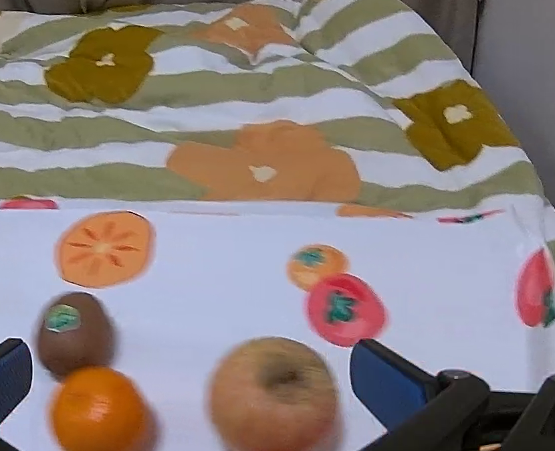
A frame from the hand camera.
the spot at <243, 13> camera range: 113.6 cm.
the spot at <549, 154> observed depth: 101.9 cm.
the spot at <192, 359> depth: 32.3 cm.
the spot at <285, 439> depth (from camera): 23.5 cm.
Euclidean the spot at <549, 154>–the spot at <169, 335>: 101.3 cm.
